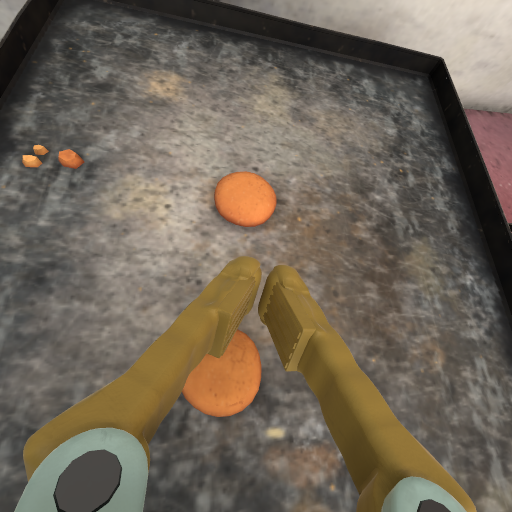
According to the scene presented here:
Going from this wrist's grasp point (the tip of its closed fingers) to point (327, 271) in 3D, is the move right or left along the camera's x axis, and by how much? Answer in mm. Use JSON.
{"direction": "right", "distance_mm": 50}

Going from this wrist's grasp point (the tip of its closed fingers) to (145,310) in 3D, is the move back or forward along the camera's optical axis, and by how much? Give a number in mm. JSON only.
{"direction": "forward", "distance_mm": 31}

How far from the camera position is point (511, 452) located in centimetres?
17.3

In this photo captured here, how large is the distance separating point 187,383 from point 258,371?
0.039m

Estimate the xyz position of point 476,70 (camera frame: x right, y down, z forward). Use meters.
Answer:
(0.412, -0.347, 0.515)

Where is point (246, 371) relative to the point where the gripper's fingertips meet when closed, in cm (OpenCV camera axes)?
(-0.7, 5.0, 1.8)

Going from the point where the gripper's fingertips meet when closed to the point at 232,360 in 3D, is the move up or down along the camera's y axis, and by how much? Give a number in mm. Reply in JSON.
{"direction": "down", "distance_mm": 44}

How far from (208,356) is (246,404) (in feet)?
0.109

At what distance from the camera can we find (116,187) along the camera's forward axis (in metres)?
0.195

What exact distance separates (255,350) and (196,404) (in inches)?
1.65

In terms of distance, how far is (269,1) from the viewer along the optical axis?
0.387 m

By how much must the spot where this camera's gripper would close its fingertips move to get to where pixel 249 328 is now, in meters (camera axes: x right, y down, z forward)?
(-0.006, 0.031, 0.038)

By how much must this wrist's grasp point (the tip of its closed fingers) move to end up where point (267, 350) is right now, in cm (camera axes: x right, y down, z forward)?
(0.5, 4.4, 3.5)

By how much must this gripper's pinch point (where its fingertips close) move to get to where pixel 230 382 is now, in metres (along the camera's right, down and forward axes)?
(-0.016, 0.054, 0.014)

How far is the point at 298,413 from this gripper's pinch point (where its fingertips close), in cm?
8.4

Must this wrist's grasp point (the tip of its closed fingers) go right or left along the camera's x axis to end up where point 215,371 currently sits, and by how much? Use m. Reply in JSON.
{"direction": "left", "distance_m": 0.024}

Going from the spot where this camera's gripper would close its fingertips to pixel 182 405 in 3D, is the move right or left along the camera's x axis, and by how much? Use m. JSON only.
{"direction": "left", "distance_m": 0.042}

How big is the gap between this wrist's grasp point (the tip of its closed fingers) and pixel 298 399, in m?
0.079

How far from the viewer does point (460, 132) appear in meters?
0.276

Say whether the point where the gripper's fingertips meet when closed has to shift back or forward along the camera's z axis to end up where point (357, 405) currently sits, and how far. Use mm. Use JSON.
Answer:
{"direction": "back", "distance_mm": 59}
